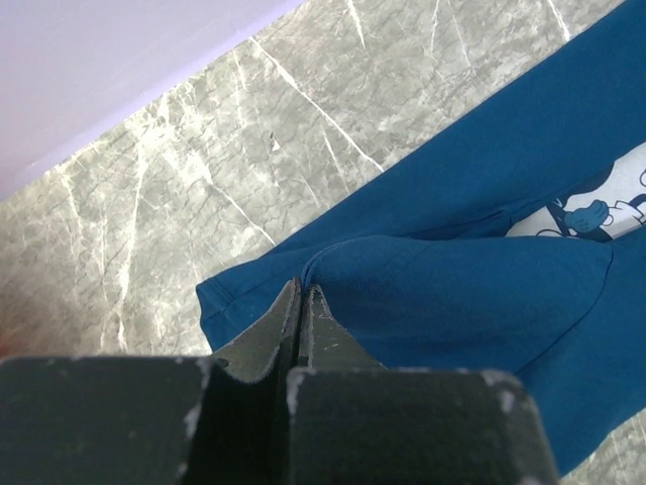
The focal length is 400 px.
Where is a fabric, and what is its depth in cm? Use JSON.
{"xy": [414, 263], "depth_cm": 22.9}
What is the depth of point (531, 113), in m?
0.290
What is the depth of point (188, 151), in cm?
31.6
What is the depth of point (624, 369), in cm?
25.7
